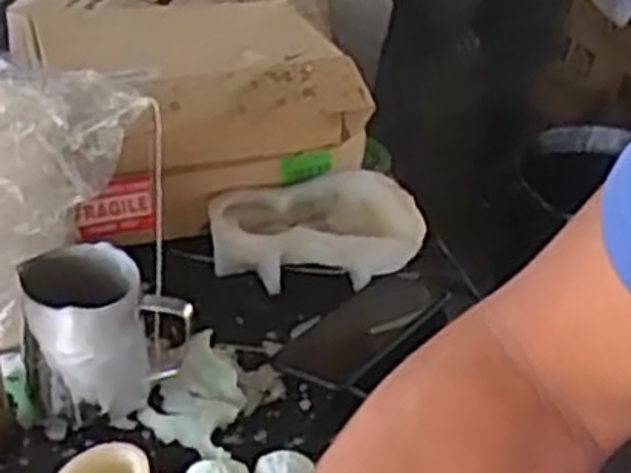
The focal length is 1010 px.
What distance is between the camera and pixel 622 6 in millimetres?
2032

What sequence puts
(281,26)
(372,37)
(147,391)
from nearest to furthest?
(147,391)
(281,26)
(372,37)

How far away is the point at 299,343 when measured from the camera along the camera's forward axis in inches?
31.31

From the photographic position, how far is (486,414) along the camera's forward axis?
0.398m

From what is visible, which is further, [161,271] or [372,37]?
[372,37]

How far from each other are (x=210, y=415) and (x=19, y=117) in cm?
25.1

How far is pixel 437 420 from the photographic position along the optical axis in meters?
0.402

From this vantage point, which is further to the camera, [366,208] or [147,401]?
[366,208]

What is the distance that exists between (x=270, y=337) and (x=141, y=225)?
16.1cm

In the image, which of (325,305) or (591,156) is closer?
(325,305)

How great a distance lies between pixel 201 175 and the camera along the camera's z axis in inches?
34.72

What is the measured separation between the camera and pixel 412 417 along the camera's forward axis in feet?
1.331

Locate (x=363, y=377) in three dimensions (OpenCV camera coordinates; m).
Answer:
(0.036, 0.106, 0.762)

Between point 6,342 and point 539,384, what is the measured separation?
49.2cm

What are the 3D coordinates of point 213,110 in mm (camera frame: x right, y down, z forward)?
(-81, -99, 800)

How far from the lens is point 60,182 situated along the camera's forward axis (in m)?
0.710

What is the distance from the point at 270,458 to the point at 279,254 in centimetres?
23.6

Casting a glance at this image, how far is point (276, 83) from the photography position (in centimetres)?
83.3

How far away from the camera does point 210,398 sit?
740mm

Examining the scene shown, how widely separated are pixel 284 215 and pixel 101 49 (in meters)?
0.248

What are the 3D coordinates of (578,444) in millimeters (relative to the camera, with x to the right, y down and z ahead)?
(107, 85, 413)

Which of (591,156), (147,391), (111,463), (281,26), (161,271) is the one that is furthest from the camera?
(591,156)

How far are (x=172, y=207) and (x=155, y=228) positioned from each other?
24 millimetres
